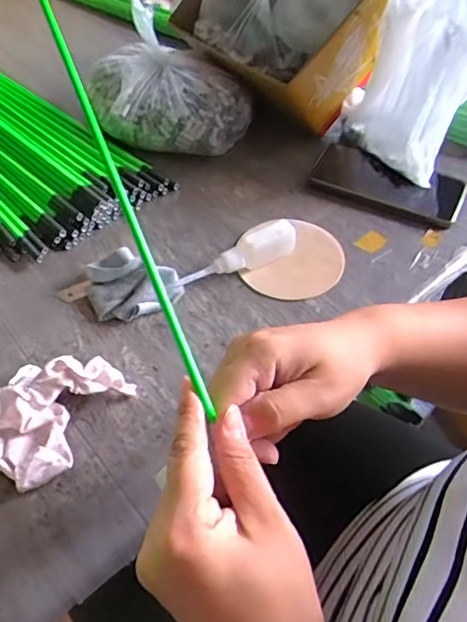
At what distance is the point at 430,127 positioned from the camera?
1.722ft

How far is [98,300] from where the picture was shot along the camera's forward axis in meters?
0.48

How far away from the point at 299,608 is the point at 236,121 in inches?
20.45

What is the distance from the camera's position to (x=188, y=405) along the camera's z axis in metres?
0.26

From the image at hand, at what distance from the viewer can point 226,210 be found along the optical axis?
56.1 cm

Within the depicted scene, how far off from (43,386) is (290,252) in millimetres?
261

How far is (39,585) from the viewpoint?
34.0 cm

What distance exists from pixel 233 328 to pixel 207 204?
0.17 metres

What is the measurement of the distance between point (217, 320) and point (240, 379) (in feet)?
0.68

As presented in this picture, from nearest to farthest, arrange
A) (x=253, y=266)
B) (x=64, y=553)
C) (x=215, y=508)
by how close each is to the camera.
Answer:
(x=215, y=508), (x=64, y=553), (x=253, y=266)

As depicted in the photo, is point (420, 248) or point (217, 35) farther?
point (217, 35)

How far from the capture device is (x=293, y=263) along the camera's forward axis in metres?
0.50

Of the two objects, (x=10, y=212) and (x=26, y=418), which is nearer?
(x=26, y=418)

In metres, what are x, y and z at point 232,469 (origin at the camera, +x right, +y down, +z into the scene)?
(-0.001, 0.073, 0.244)

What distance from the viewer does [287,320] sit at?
1.558ft

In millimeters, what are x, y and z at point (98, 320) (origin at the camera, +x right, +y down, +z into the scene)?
(-125, 8, 471)

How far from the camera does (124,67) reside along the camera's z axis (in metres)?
0.59

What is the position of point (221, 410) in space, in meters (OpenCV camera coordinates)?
(-0.006, 0.050, 0.262)

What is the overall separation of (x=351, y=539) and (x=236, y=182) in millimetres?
380

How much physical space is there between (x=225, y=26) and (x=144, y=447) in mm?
509

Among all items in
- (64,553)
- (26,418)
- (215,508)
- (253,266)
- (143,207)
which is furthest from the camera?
(143,207)

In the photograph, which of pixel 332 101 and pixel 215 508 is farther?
pixel 332 101

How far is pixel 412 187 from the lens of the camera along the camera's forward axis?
55.8 centimetres
